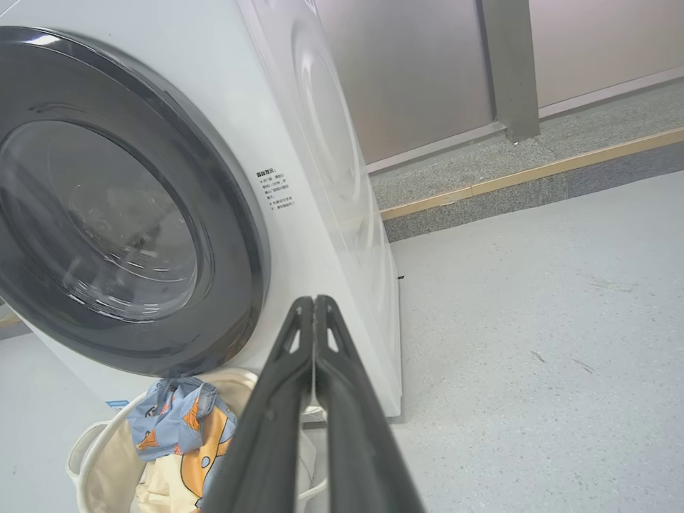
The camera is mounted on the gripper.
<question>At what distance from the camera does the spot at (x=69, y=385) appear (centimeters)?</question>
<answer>Depth: 110.0 centimeters.</answer>
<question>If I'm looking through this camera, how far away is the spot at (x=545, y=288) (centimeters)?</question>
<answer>It's about 78.7 centimeters away.</answer>
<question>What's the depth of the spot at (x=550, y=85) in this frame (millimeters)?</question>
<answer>Estimated at 1155 millimeters.</answer>
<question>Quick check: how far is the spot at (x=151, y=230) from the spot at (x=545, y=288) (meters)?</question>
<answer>Somewhere around 0.781 meters.</answer>
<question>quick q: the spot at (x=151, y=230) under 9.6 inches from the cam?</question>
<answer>nope</answer>
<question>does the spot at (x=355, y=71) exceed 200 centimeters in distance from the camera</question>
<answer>nope</answer>
